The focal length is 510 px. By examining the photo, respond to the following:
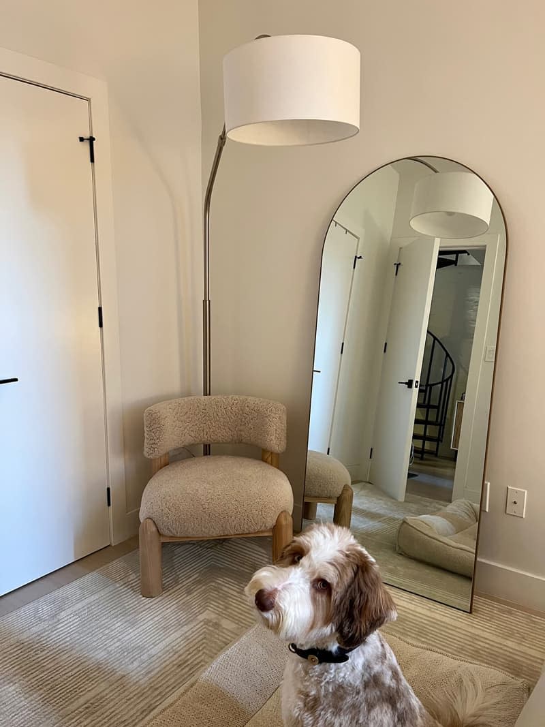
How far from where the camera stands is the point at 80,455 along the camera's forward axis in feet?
7.96

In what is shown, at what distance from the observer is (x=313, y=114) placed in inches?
59.3

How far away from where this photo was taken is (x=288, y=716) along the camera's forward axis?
1.21 metres

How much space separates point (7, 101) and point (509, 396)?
231 centimetres

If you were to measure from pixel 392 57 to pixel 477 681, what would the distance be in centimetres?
230

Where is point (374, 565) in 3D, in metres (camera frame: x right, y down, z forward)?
(0.23, 0.45, 1.14)

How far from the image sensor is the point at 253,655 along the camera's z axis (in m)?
1.83

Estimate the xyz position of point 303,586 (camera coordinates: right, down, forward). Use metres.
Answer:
(0.07, 0.48, 1.09)

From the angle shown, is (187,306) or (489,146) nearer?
(489,146)

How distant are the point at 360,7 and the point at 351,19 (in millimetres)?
56

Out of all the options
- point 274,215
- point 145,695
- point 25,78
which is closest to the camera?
point 145,695

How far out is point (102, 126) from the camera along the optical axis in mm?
2287

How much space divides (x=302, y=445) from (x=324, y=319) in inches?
27.1

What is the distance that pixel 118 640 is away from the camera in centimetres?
191

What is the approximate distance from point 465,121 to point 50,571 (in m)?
2.67

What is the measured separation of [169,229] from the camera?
271 cm

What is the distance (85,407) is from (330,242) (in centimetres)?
140

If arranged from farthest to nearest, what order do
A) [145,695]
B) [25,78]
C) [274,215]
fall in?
[274,215], [25,78], [145,695]

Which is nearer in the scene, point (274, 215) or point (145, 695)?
point (145, 695)

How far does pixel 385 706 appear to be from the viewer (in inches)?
44.0

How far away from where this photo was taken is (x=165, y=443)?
238 cm

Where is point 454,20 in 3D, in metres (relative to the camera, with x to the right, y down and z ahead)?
(0.72, -1.36, 2.03)

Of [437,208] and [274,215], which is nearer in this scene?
[437,208]
